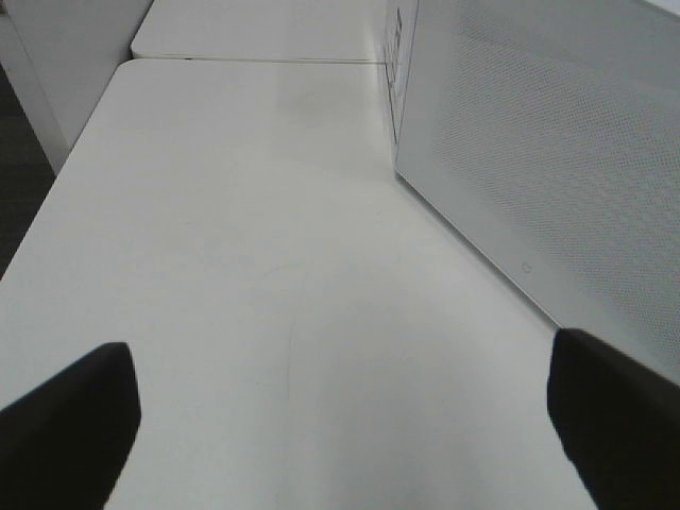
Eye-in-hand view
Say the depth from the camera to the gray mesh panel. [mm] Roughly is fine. 342 millimeters.
